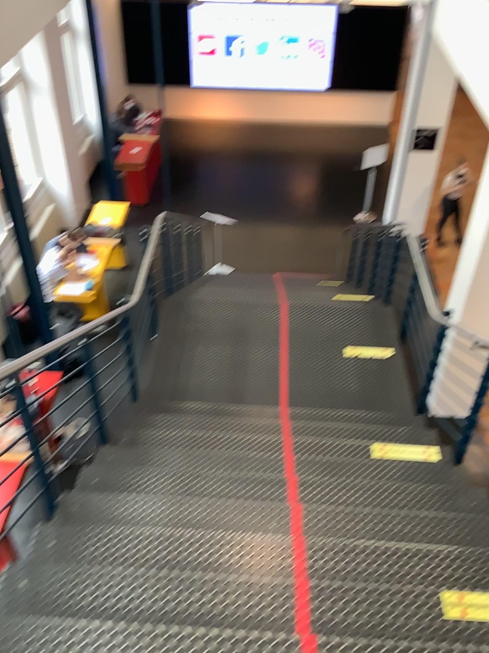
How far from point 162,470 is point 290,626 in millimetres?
1545

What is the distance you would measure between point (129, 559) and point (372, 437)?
217 cm

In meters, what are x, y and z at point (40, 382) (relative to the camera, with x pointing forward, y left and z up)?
(3.07, 0.98, -0.27)

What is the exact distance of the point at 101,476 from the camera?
349 centimetres

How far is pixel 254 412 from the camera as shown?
4705mm

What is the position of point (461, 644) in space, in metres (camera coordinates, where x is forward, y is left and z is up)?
(2.16, -0.72, -1.06)

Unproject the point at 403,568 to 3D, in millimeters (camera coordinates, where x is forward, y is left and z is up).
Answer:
(2630, -649, -987)

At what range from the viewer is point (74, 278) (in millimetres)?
2966

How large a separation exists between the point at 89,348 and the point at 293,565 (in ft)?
7.74

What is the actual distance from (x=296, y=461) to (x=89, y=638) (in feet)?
6.37

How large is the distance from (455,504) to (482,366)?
28.3 inches

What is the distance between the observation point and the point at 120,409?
463 centimetres

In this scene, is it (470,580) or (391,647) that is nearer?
(391,647)

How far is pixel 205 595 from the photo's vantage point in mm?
2390

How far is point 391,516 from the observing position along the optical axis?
3090 mm

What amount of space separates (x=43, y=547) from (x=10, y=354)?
2.88 feet

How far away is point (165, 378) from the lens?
4955 millimetres

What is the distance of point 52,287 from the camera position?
115 inches

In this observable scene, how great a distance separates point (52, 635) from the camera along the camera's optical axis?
6.82ft
